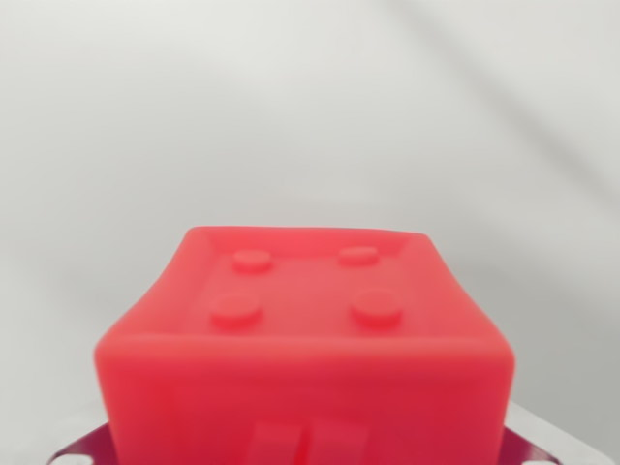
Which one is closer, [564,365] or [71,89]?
[71,89]

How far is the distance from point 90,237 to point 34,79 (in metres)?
0.05

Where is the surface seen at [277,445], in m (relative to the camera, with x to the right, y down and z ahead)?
(-0.006, 0.030, 0.070)

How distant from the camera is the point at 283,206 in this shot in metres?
0.16

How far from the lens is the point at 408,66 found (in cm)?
15.2

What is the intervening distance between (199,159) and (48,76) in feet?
0.17

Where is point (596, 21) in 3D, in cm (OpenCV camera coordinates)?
(8.4, -6.4, 14.9)

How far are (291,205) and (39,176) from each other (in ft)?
0.27

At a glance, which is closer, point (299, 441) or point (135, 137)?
point (299, 441)

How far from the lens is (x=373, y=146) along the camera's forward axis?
0.16 meters

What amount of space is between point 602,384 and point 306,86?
5.96 inches

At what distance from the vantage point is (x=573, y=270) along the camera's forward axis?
171mm

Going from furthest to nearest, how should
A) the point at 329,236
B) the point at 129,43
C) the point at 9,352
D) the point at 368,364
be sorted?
1. the point at 9,352
2. the point at 129,43
3. the point at 329,236
4. the point at 368,364

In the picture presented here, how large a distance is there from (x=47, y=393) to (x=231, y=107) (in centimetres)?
12.5

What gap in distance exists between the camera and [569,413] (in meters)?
0.19

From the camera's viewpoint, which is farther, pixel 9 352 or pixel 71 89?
pixel 9 352

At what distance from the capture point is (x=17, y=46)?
149 millimetres

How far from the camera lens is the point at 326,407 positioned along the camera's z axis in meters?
0.07

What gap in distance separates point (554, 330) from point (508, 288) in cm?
2.4

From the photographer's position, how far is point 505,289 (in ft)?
0.56

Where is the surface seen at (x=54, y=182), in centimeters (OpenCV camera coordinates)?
(-8.6, -1.7, 16.1)

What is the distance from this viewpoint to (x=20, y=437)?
187mm

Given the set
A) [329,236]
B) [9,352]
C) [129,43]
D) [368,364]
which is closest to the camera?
[368,364]
